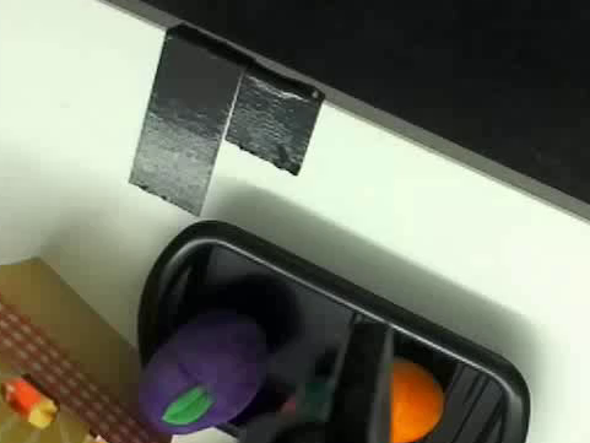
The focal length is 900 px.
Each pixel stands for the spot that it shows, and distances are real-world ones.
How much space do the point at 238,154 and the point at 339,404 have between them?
43.6 cm

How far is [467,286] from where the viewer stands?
0.534 meters

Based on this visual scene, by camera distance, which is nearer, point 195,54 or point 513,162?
point 195,54

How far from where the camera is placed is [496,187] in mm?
499

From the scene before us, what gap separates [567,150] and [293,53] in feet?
1.435

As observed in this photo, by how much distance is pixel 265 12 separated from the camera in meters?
1.383

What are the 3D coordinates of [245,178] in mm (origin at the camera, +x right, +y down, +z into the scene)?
(-28, -26, 564)

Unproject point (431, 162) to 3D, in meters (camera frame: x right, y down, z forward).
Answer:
(0.078, -0.034, 0.509)

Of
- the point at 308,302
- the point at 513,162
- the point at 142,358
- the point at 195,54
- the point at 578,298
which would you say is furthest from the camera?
the point at 513,162

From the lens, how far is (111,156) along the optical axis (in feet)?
1.962

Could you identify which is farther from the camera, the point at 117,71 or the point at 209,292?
the point at 209,292

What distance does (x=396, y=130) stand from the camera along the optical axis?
0.514m

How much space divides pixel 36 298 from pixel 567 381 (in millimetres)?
346

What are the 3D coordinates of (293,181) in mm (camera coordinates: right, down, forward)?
(0, -24, 550)

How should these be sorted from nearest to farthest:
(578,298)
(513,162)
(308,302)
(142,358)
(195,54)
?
(578,298) → (195,54) → (308,302) → (142,358) → (513,162)

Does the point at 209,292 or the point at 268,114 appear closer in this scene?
the point at 268,114

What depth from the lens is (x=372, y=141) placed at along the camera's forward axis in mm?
518

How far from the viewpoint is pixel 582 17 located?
1200 mm

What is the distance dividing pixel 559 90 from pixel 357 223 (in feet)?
2.639

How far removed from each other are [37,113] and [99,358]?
0.162m

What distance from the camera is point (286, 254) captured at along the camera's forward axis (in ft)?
1.771

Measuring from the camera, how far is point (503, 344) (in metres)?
0.541

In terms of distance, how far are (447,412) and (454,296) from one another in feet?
0.291
